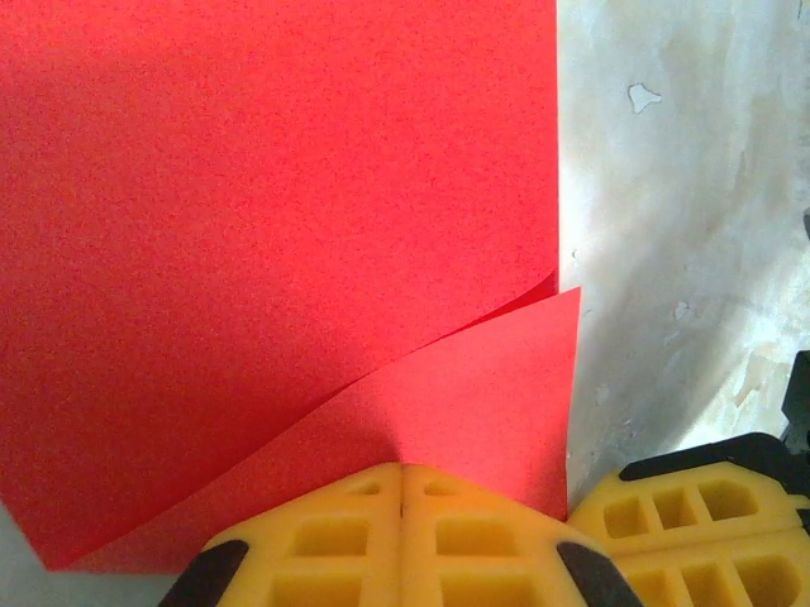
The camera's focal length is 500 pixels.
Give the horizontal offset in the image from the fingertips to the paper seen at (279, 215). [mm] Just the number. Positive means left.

17

